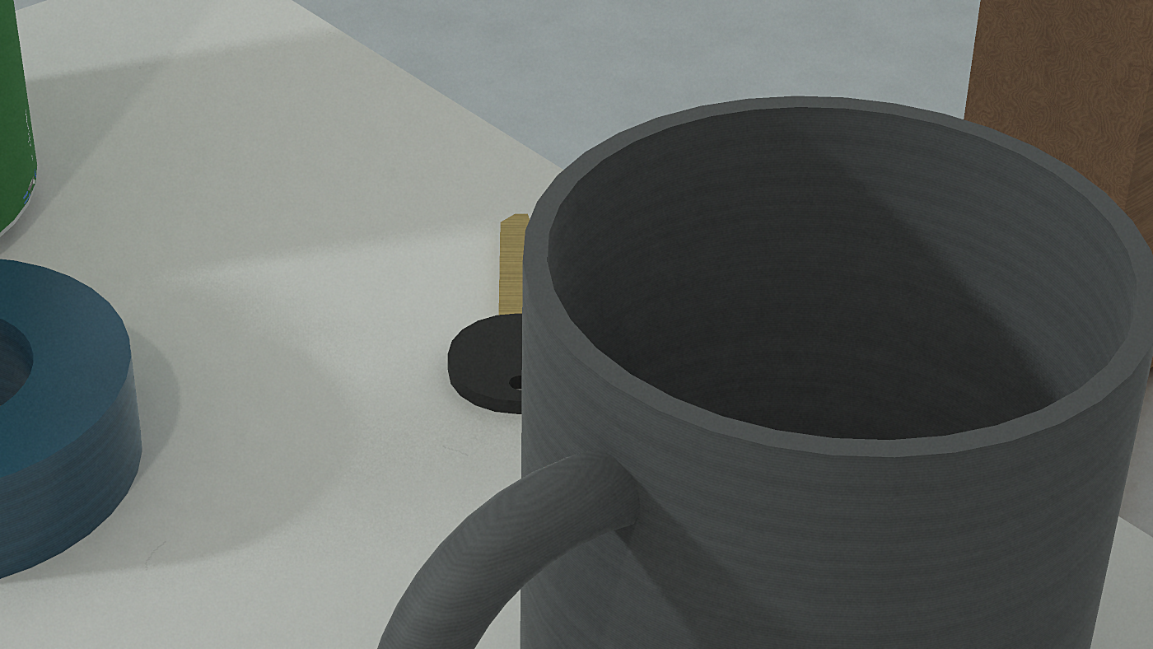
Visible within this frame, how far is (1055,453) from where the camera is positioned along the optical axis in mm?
251

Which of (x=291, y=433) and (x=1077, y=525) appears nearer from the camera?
(x=1077, y=525)

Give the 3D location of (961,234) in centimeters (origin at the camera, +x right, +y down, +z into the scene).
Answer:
(5.3, -1.2, 30.8)

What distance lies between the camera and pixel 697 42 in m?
2.357

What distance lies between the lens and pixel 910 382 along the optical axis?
326 millimetres

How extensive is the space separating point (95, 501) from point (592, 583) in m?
0.107

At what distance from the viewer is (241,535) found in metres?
0.349

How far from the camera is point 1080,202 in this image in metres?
0.288

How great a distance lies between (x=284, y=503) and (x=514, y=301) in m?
0.064

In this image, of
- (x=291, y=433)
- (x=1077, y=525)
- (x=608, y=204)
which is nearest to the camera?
(x=1077, y=525)

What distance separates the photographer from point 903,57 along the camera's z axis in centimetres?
234.0

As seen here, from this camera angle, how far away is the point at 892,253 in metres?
0.315

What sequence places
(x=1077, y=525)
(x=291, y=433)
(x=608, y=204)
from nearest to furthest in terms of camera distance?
(x=1077, y=525), (x=608, y=204), (x=291, y=433)

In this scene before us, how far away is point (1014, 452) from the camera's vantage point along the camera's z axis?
24.7 centimetres

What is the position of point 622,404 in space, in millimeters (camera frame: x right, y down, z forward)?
(5, 9, 253)

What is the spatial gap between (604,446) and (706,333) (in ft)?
0.221

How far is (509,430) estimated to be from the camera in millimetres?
372

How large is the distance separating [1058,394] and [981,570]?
0.176 feet

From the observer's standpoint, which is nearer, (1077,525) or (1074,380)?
(1077,525)

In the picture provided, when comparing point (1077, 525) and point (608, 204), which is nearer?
point (1077, 525)

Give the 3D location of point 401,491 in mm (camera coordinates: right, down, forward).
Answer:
(-28, 27, 359)

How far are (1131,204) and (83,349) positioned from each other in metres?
1.477

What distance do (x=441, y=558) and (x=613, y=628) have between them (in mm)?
35
